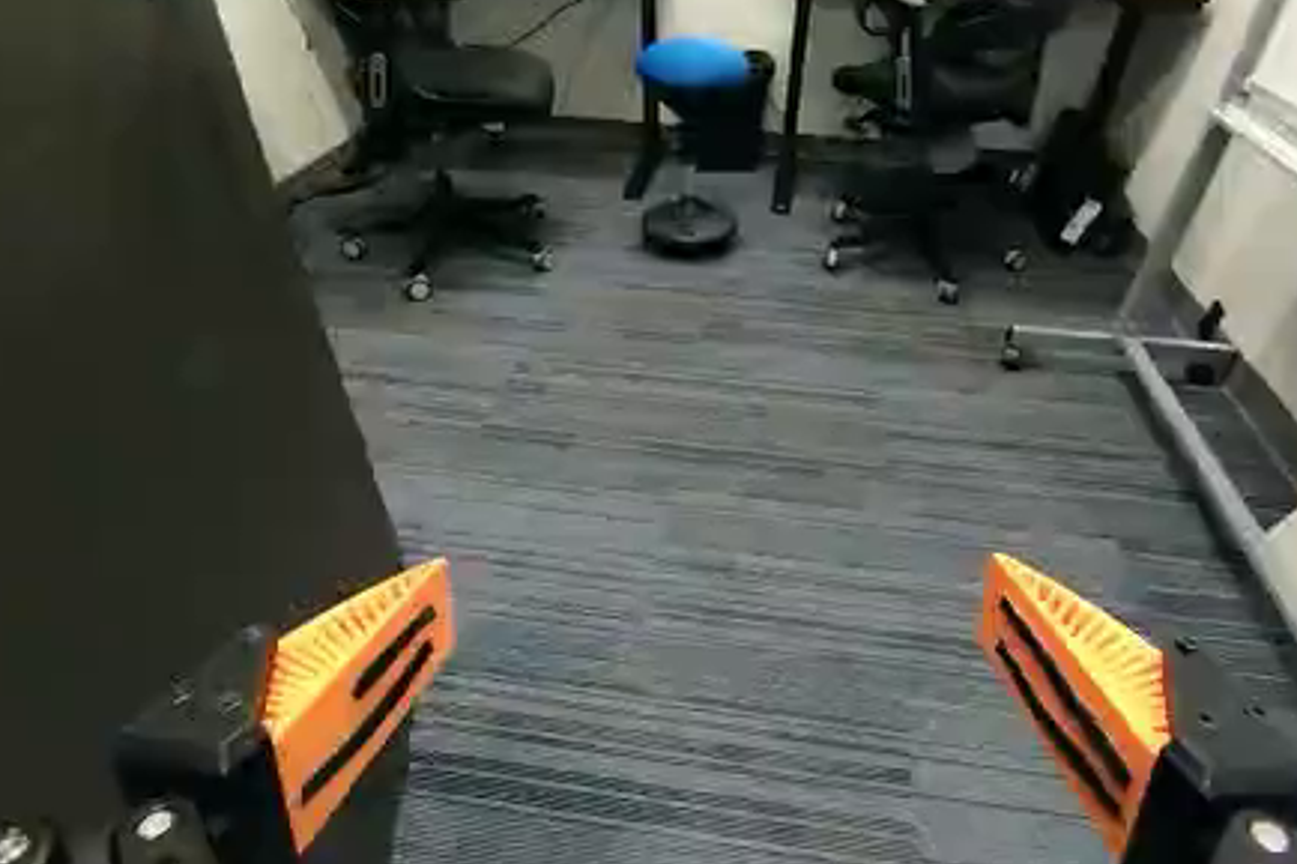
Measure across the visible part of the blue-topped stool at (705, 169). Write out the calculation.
True span ≈ 60.6 cm
Endpoints: (705, 37), (705, 255)
Span in pixels = 255 − 37 = 218 px
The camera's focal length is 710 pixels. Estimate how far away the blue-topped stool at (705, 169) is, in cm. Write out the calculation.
Distance from the camera = focal length × true span / span in pixels = 710 × 60.6 / 218 = 197.4 cm
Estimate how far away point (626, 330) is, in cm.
193.0
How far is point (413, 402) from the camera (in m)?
1.668
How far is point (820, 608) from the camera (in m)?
1.264
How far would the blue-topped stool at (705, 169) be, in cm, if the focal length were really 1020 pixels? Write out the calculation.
Distance from the camera = focal length × true span / span in pixels = 1020 × 60.6 / 218 = 283.5 cm
